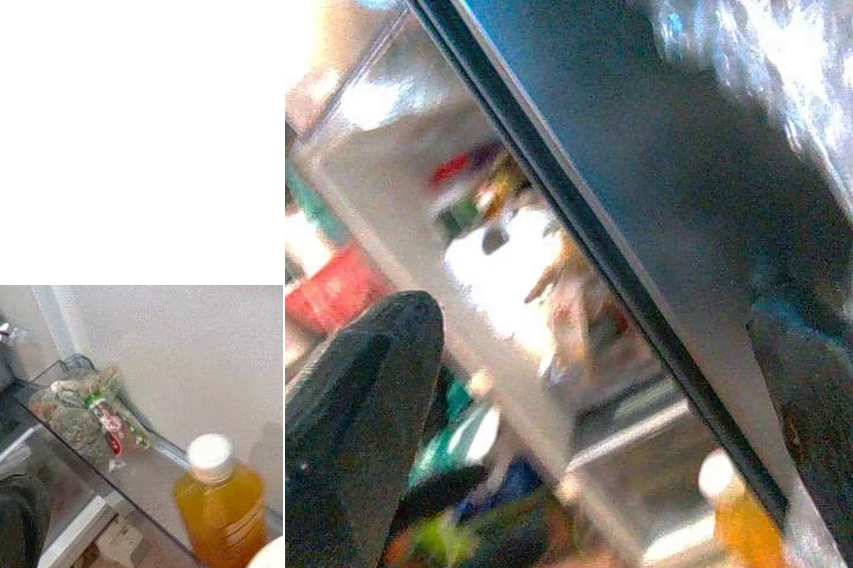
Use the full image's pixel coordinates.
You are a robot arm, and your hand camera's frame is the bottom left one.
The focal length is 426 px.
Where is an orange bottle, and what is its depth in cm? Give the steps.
Position in the image: (220, 507)
Edge pixels: (179, 515), (264, 508)
Apparent size = √((264 - 179)² + (515 - 508)²) = 85 px
Actual size ≈ 6.3 cm
Distance from the camera = focal length × actual size / apparent size = 426 × 6.3 / 85 = 31.6 cm
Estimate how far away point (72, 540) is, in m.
0.89
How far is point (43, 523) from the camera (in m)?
0.10
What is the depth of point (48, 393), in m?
0.56
